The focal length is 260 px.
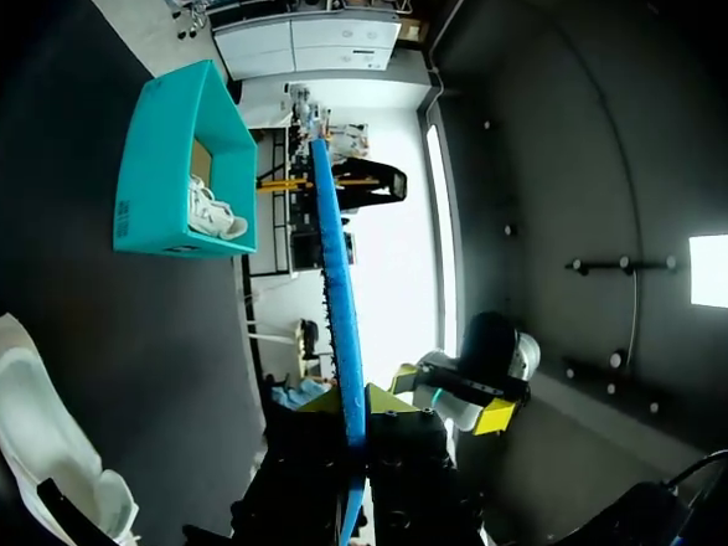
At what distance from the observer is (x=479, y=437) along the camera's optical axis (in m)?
3.059

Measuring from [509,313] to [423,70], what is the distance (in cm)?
346.8

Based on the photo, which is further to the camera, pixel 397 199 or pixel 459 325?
pixel 459 325

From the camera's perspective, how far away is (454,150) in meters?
3.030

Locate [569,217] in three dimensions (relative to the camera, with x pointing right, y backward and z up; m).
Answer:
(1.980, -1.911, 0.556)

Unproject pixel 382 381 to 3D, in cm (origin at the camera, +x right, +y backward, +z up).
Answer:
(24.9, -322.8, -141.8)

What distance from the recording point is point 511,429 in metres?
2.719

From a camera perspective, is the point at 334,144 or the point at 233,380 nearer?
the point at 233,380

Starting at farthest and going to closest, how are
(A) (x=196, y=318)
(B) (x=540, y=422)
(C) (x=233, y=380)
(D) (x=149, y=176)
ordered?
(B) (x=540, y=422) > (C) (x=233, y=380) > (A) (x=196, y=318) > (D) (x=149, y=176)

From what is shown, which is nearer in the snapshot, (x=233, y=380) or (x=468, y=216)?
(x=233, y=380)

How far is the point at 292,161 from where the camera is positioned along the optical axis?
8.654 feet

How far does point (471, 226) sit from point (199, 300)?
3161 millimetres

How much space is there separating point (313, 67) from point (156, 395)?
337.4 centimetres

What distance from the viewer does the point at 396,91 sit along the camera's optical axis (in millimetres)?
2870

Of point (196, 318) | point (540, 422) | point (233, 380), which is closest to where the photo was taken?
point (196, 318)

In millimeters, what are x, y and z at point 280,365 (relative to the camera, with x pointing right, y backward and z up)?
(-1014, -2950, -1123)

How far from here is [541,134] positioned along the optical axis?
2036 millimetres

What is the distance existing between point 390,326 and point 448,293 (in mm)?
842

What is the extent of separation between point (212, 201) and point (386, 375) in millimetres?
3223

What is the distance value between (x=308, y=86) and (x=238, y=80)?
2.907 feet

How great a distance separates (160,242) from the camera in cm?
28.0

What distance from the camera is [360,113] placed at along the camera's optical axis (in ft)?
10.598

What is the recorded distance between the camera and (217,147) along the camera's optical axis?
550 mm
